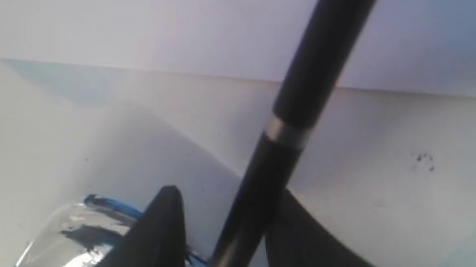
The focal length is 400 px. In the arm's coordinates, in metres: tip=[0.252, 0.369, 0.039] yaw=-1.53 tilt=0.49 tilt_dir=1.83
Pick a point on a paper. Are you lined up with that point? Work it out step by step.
Paper: pixel (218, 5)
Going straight down, the gripper lands at: (249, 180)
Gap right in the image: about -0.017 m
Gap up in the image: about 0.058 m
Image right, in the arm's axes = (cos(yaw), sin(yaw)) = (cos(-1.53), sin(-1.53)) = (0.041, -0.999)
Image up, in the arm's axes = (-sin(yaw), cos(yaw)) = (0.999, 0.041)
Move = gap right * image right + gap up * image up = -0.017 * (0.041, -0.999) + 0.058 * (0.999, 0.041) = (0.057, 0.019) m
Goal = tip + move = (0.252, 0.369) + (0.057, 0.019) = (0.309, 0.388) m
Distance to move = sqrt(0.057^2 + 0.019^2) = 0.060 m
Lined up (within 0.02 m)? 0.060 >= 0.02, so no
